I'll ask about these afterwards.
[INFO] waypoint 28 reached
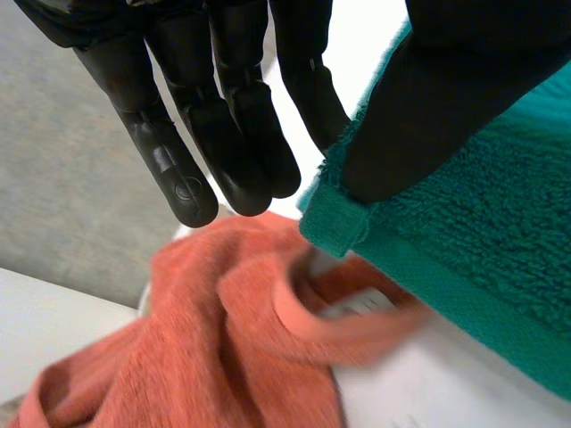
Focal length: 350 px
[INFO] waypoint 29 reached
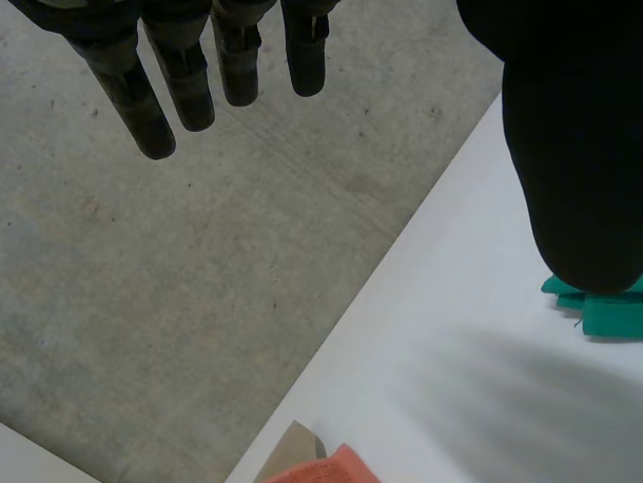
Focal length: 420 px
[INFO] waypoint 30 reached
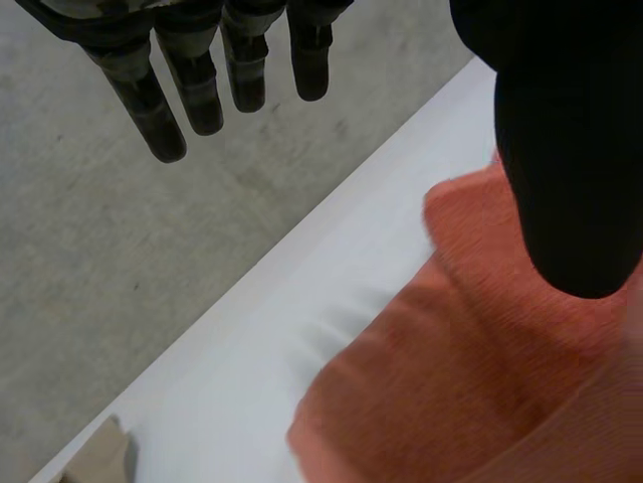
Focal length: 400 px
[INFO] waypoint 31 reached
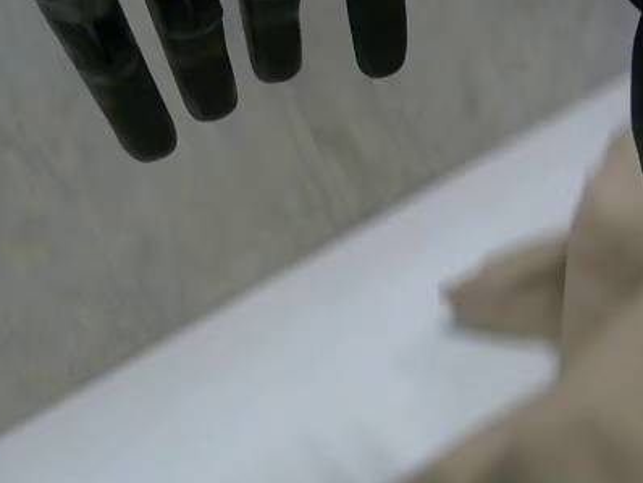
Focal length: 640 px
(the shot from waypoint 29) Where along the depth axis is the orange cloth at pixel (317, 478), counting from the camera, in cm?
33.3
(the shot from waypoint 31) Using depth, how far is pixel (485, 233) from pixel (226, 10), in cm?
34.9
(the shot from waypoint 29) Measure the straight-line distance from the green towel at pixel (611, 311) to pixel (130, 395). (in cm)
62.6
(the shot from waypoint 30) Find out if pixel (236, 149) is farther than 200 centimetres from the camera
no
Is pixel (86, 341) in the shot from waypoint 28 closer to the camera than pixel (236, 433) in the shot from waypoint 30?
no
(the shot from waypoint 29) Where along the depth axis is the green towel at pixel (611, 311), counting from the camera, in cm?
22.2
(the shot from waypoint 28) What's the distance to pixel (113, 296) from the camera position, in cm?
66.6
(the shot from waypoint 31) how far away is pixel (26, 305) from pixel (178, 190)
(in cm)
18.9
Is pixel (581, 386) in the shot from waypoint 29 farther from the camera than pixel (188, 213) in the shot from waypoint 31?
no
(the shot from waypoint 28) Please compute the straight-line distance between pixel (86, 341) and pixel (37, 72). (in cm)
41.6
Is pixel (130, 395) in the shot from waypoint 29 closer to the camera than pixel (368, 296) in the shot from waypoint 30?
no
